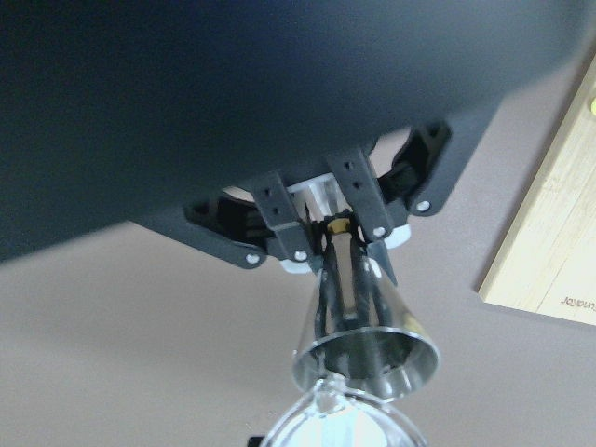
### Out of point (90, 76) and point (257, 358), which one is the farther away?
Point (257, 358) is further away.

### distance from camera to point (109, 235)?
It's roughly 441 millimeters from the lens.

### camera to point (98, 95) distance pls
Depth: 63 millimeters.

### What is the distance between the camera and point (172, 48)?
Looks like 61 millimeters.

